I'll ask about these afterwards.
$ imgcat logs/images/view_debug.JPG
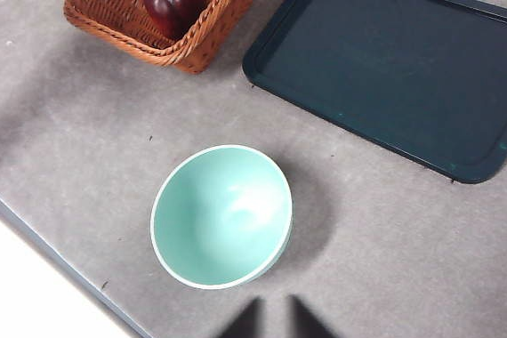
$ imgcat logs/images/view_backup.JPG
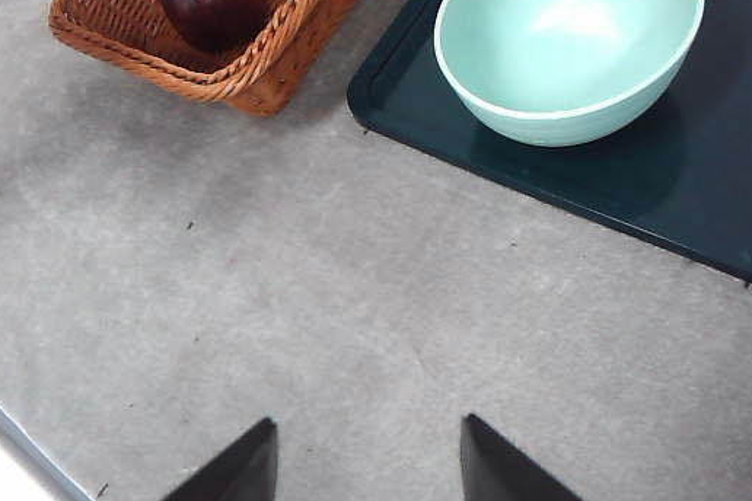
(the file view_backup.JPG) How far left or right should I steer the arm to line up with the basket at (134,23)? 16.3 cm left
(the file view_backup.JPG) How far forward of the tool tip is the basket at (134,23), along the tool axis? roughly 39.8 cm
